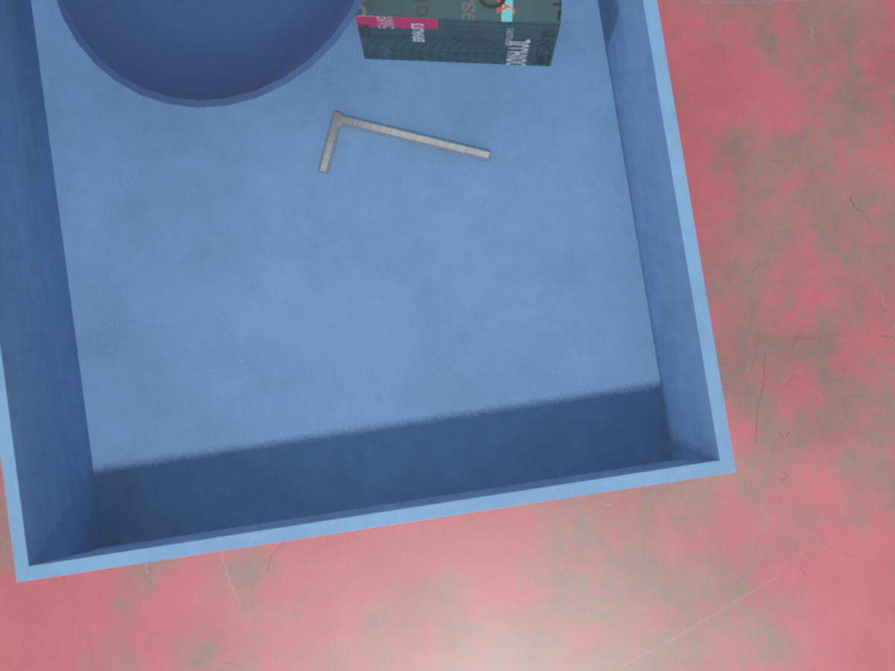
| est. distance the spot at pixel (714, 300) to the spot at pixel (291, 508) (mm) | 206 |
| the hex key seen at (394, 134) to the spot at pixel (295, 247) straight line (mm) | 66 |
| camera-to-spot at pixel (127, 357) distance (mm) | 668 |
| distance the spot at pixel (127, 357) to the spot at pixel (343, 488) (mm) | 111 |
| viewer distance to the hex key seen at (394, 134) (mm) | 671 |
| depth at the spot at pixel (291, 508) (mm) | 663 |
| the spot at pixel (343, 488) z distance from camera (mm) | 663 |
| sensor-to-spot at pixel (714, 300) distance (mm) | 672 |
